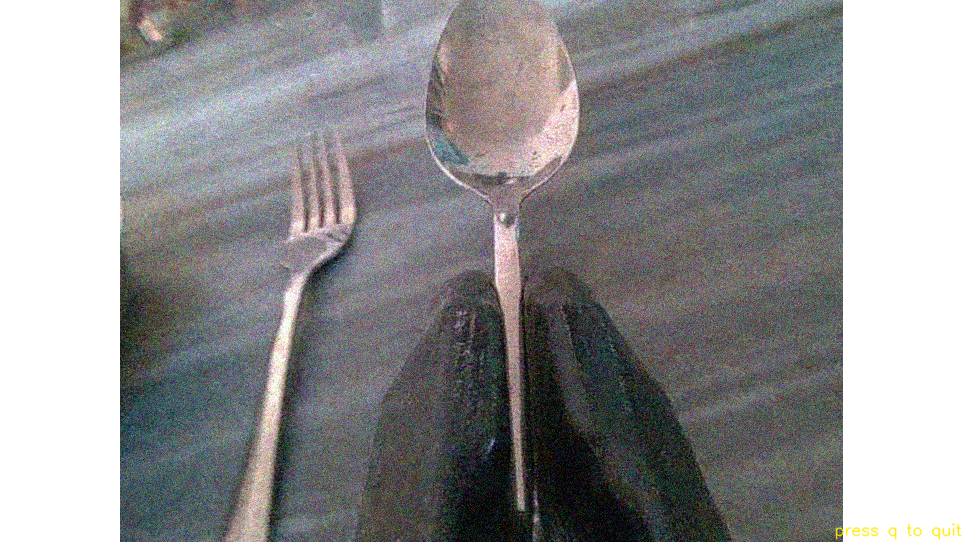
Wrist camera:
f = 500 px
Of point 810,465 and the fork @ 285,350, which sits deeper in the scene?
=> the fork @ 285,350
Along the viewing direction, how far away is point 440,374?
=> 6.6 cm
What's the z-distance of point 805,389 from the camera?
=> 9.1 cm
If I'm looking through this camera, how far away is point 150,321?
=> 15.1 cm
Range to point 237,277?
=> 15.6 cm
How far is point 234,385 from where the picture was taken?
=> 12.6 cm
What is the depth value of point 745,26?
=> 18.0 cm
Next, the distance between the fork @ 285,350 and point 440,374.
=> 7.6 cm
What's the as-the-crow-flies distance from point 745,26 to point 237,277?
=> 19.9 cm
